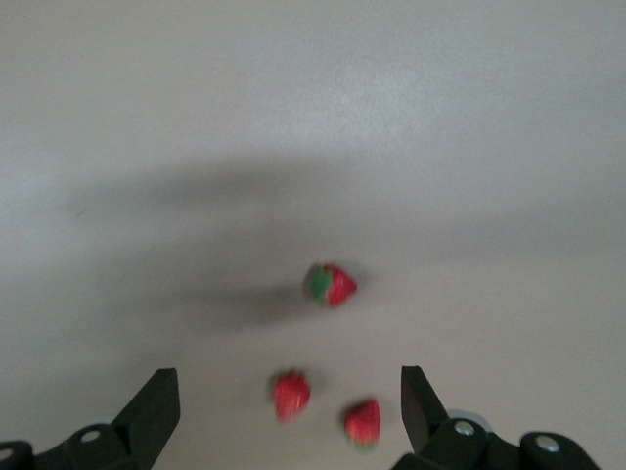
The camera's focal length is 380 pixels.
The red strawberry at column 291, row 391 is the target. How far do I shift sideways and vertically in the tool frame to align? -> 0.007 m to the left and 0.078 m down
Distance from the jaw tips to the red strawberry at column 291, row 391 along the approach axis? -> 0.127 m
